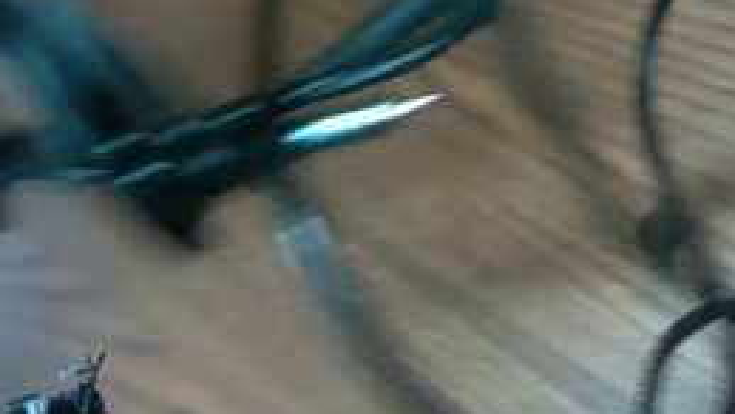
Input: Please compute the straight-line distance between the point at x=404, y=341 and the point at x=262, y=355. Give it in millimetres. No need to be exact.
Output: 64 mm.
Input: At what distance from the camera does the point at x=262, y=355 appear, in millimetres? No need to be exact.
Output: 390 mm.
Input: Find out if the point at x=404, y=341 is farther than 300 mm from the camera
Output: Yes.
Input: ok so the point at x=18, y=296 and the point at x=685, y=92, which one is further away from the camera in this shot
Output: The point at x=18, y=296.
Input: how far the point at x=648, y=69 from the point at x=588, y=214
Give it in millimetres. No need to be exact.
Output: 57 mm.
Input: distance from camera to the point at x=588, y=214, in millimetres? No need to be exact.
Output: 325 mm.
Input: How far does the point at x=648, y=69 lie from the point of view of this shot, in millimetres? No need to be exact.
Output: 321 mm.
